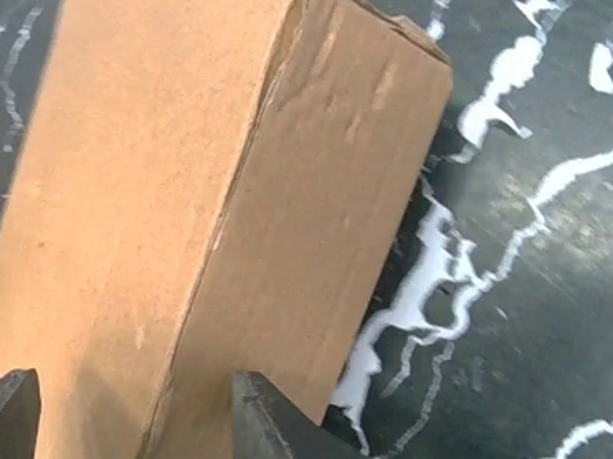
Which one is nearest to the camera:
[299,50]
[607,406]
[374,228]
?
[299,50]

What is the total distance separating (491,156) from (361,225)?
0.056 m

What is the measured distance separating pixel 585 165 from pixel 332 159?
7.6 centimetres

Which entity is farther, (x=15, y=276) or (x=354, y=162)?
(x=15, y=276)

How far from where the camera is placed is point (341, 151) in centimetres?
15.2

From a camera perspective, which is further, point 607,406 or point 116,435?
point 607,406

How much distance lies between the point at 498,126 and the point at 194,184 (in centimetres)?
9.3

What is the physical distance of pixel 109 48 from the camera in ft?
0.567

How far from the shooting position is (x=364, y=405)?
20.5 centimetres

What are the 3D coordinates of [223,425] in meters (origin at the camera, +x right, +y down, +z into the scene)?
(-0.017, 0.041, 0.148)

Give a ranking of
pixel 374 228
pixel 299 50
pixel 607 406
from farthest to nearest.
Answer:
pixel 607 406 > pixel 374 228 > pixel 299 50

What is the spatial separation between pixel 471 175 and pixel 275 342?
0.079 metres

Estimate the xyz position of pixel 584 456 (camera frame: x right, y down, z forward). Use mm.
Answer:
(67, 56, 186)

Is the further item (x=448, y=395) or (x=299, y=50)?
(x=448, y=395)

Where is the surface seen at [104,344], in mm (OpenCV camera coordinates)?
(-44, 25, 150)

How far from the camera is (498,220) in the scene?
0.199 m

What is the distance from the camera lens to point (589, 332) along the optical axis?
0.620 feet

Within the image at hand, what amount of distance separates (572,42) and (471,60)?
0.077 ft

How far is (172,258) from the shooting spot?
5.58 inches

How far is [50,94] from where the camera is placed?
0.616 feet

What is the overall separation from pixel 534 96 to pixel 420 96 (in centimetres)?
5.0

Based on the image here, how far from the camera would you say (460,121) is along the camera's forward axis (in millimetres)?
204

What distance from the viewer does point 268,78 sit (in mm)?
137
